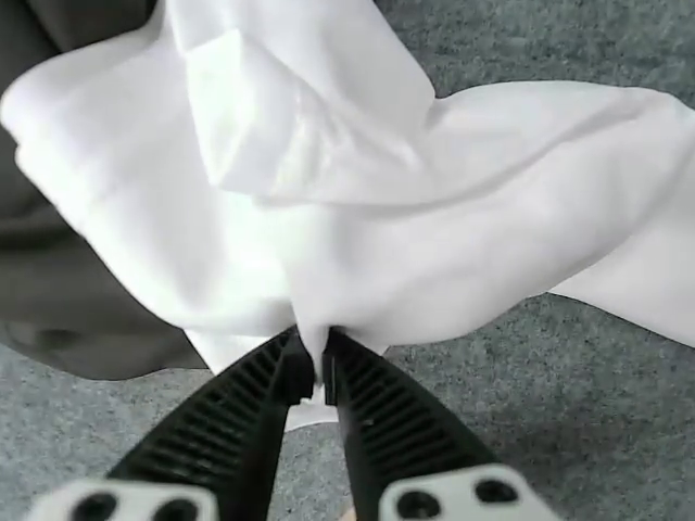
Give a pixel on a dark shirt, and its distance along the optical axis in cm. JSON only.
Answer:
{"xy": [55, 294], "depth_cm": 18.1}

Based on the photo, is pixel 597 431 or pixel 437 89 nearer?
pixel 437 89

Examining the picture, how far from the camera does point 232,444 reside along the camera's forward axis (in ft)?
0.289

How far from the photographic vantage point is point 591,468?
23.8cm

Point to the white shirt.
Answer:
(434,218)

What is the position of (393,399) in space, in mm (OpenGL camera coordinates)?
(12, -29, -100)

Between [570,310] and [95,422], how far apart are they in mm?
227

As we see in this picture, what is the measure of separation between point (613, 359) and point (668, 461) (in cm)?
6.5

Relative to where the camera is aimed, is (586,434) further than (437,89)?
Yes

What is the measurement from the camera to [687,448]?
23.3cm

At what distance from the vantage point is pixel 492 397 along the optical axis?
229mm

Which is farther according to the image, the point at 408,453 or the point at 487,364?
the point at 487,364

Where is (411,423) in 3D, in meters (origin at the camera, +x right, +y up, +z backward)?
(0.014, -0.032, -0.093)

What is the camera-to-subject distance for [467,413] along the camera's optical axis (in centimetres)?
23.2

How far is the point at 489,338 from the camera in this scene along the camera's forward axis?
22.1 cm

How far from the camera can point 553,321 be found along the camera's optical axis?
217 millimetres

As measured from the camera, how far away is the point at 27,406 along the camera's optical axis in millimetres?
239

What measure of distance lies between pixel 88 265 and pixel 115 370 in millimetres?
55

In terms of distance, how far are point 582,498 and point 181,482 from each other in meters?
0.234
